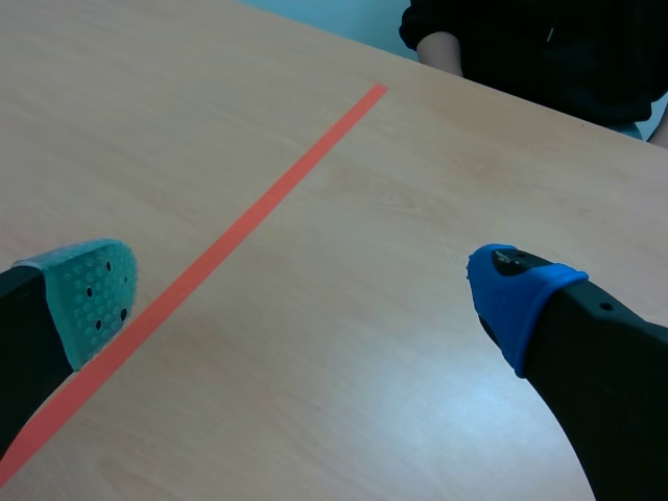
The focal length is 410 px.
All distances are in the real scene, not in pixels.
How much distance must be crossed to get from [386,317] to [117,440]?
0.707ft

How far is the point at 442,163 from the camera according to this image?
1.566ft

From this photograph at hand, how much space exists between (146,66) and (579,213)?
579mm

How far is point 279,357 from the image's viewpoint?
1.040 feet

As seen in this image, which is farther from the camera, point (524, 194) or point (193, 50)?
point (193, 50)

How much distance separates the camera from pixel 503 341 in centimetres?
9.6

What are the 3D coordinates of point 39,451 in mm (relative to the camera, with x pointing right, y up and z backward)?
(-197, -133, -264)

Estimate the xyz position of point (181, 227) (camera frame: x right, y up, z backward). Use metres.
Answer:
(-0.152, 0.020, -0.387)

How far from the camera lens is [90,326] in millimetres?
92

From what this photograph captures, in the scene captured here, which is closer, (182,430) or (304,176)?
(182,430)

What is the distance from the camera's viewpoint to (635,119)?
2.444ft

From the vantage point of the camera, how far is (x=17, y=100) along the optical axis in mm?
486

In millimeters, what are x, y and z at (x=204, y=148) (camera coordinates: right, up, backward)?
(-154, 112, -458)

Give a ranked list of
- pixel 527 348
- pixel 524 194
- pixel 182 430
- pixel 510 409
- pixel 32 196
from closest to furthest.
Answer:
pixel 527 348 → pixel 182 430 → pixel 510 409 → pixel 32 196 → pixel 524 194

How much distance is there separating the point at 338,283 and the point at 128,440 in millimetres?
195

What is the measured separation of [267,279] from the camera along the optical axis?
36.0 cm

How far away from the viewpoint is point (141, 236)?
37.7 centimetres

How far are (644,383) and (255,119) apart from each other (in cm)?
49.5

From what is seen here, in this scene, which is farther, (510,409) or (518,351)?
(510,409)

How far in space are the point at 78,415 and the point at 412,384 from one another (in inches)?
9.43

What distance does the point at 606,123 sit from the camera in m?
0.746

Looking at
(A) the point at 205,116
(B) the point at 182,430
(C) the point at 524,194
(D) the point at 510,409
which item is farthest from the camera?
(A) the point at 205,116

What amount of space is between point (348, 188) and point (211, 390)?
9.53 inches
